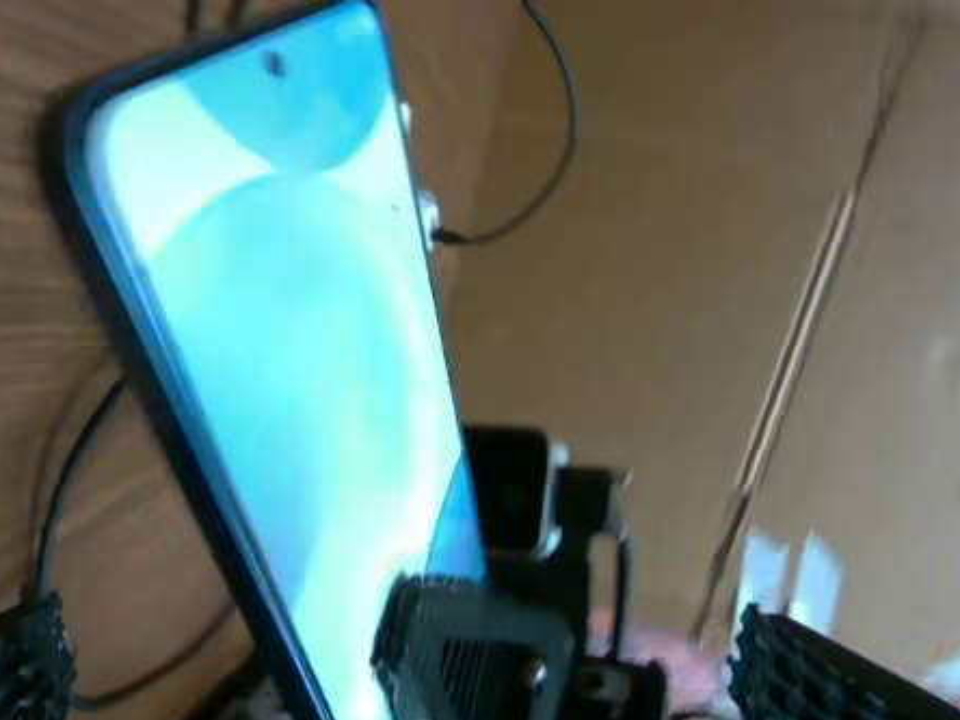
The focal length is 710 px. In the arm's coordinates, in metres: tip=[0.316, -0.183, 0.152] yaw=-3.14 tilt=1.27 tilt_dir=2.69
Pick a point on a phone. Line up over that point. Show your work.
Phone: pixel (232, 191)
Going straight down, the gripper lands at: (278, 593)
Gap right in the picture: about 0.030 m, ignoring height (the point only appears left of the landing spot because of the viewpoint)
Gap up in the picture: about 0.044 m
Picture right, in the arm's axes = (cos(yaw), sin(yaw)) = (cos(-3.14), sin(-3.14)) = (-1.000, -0.002)
Picture up, in the arm's axes = (-sin(yaw), cos(yaw)) = (0.002, -1.000)
Move = gap right * picture right + gap up * picture up = 0.030 * (-1.000, -0.002) + 0.044 * (0.002, -1.000) = (-0.030, -0.044) m
Goal = tip + move = (0.316, -0.183) + (-0.030, -0.044) = (0.286, -0.227) m
Distance to move = sqrt((-0.030)^2 + (-0.044)^2) = 0.053 m
Lined up to begin with (within 0.02 m)? 0.053 >= 0.02, so no
